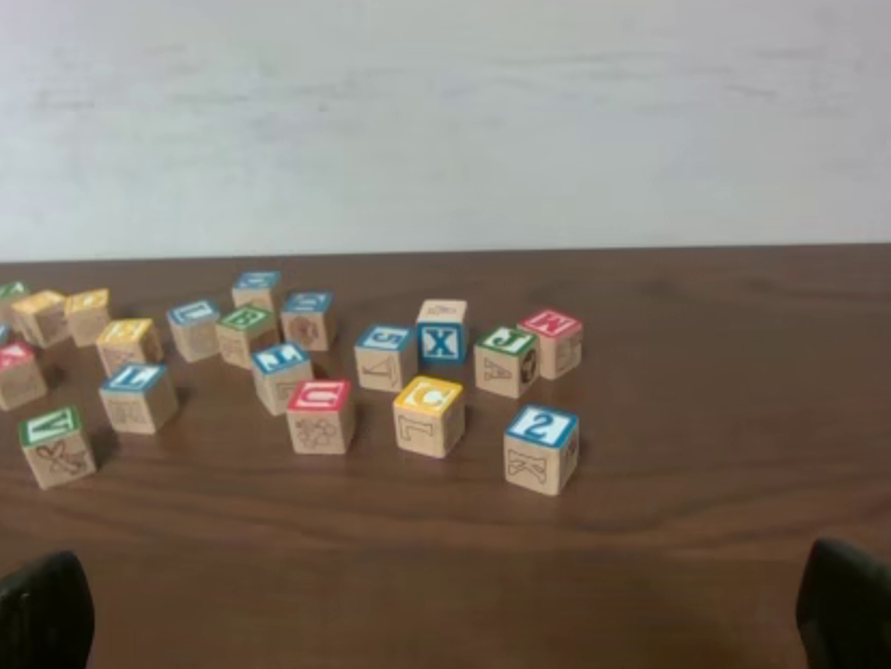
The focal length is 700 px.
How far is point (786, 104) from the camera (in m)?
0.532
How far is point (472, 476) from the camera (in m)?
0.363
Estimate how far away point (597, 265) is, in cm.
57.3
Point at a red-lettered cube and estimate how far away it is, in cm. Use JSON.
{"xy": [321, 418], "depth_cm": 37.5}
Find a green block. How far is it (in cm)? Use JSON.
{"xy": [48, 426], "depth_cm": 37.8}
